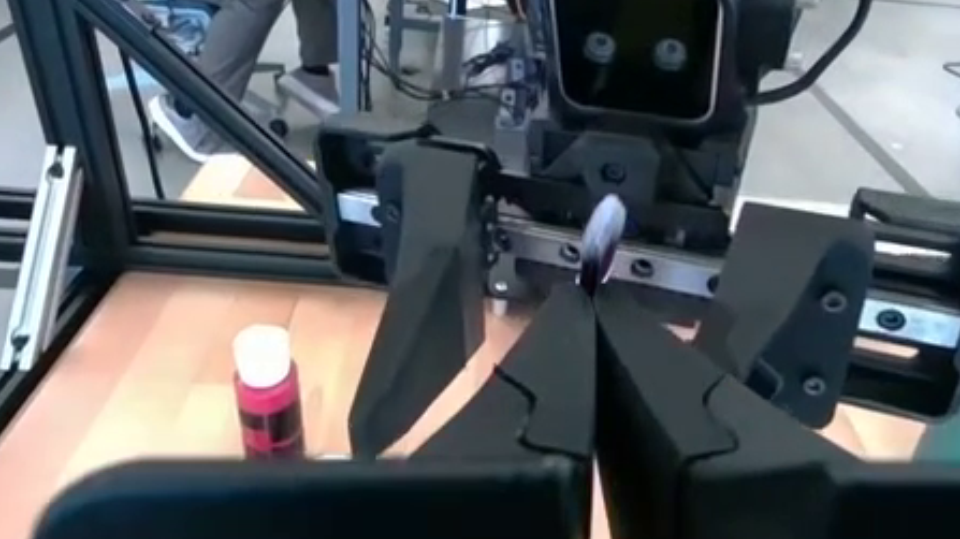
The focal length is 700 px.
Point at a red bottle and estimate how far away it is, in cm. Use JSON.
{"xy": [265, 370], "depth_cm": 36.3}
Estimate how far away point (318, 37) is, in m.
2.288
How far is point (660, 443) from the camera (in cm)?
6.8
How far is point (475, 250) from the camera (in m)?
0.184
